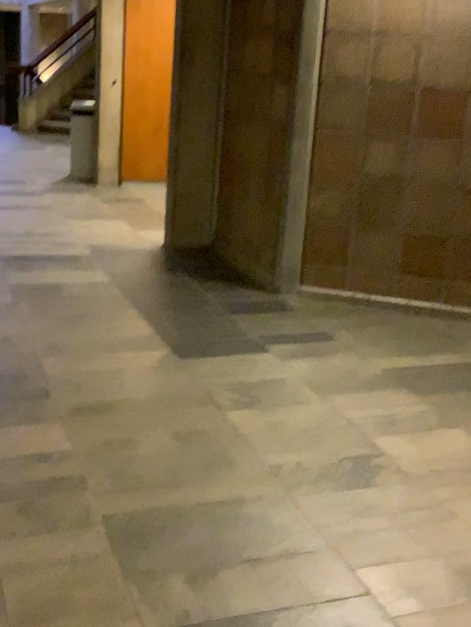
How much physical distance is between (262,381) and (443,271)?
1507mm

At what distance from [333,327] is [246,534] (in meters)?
1.99

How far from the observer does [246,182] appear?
4.95m

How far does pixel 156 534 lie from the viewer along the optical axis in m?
2.43

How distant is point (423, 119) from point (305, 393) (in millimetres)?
1733

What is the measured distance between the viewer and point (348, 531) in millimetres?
2537

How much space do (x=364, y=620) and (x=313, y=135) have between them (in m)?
2.90

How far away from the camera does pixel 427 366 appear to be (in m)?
3.90

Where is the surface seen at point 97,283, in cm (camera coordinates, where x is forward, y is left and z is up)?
(473, 79, 17)

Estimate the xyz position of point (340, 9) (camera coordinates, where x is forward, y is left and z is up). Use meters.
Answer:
(4.28, -0.55, 1.59)

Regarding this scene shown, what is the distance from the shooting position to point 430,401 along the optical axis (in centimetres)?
352

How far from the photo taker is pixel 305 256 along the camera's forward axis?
4701 mm

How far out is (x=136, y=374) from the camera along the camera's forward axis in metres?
3.53

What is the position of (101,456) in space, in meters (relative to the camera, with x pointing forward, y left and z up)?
(2.83, 0.45, -0.48)

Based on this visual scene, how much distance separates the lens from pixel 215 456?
290 centimetres

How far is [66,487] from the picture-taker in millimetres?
2621
